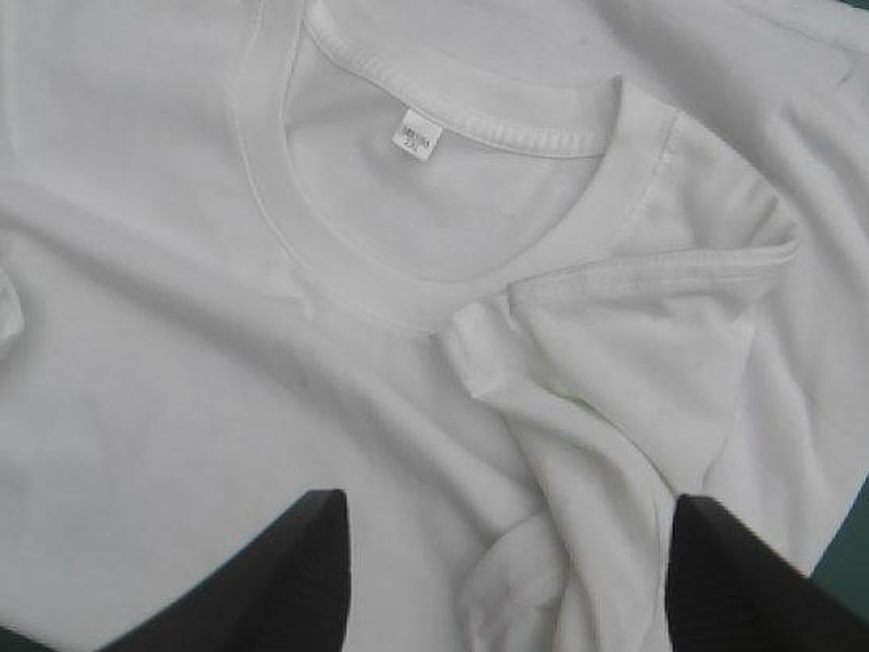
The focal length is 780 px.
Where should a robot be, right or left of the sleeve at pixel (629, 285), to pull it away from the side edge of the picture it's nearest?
Left
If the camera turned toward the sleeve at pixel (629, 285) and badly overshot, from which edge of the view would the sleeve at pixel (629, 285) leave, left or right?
Left
